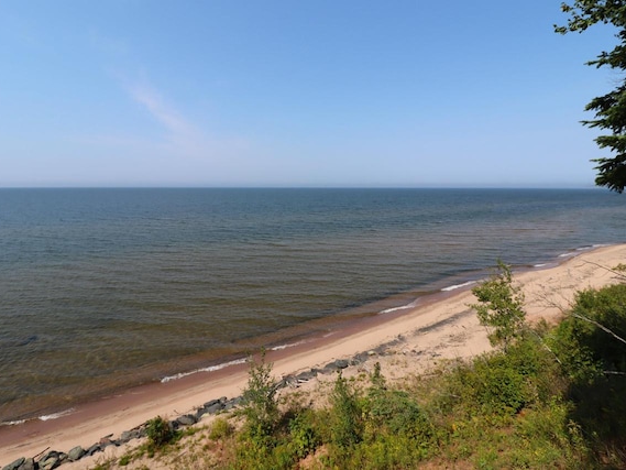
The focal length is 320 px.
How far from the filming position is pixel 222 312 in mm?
23930

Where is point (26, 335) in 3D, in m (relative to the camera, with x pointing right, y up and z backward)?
(-18.45, -6.47, -20.38)

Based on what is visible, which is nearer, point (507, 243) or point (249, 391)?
point (249, 391)

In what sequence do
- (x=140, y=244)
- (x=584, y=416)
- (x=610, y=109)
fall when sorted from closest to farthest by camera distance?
(x=610, y=109) < (x=584, y=416) < (x=140, y=244)

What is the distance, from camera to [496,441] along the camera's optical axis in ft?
27.0

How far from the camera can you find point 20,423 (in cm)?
1363

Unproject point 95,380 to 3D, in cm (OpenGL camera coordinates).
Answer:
(-1126, -752, -1637)

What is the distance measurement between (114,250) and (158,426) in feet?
126

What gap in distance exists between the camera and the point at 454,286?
97.7 feet

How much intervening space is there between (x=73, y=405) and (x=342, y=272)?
23.9 meters

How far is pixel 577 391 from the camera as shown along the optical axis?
843cm

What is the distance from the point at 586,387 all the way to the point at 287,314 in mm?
17989

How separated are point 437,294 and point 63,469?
25999 mm

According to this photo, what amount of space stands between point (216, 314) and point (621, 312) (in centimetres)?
2196

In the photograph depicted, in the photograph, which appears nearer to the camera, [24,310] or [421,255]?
[24,310]

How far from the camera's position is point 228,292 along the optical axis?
2771 cm

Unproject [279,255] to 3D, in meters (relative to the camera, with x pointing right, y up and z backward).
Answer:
(-4.17, -2.67, -40.29)

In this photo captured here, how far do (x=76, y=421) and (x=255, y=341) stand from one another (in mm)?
9383

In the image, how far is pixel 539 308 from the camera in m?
20.7

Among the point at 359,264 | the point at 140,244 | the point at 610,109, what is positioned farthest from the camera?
the point at 140,244

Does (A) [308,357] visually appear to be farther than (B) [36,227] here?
No

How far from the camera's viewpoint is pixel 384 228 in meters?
64.1

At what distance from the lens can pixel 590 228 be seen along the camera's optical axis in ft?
208
